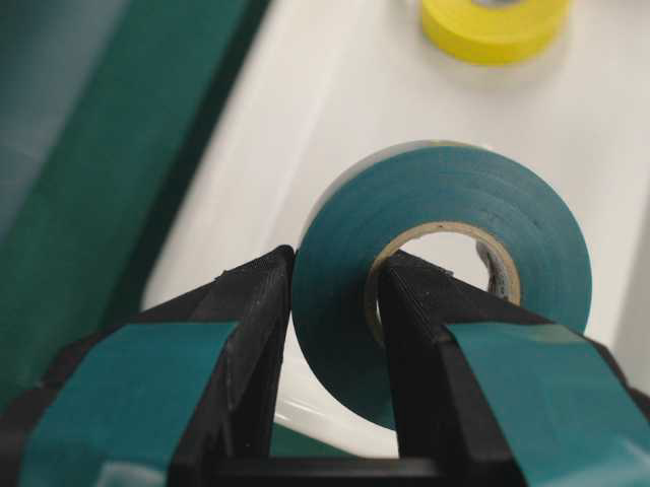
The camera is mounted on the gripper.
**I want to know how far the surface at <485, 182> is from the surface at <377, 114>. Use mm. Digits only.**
184

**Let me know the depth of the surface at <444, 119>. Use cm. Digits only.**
30.6

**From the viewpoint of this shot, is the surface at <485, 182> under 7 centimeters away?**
No

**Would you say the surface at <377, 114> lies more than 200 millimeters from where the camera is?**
Yes

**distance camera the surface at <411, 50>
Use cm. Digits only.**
32.0

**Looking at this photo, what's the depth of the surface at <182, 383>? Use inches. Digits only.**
3.5

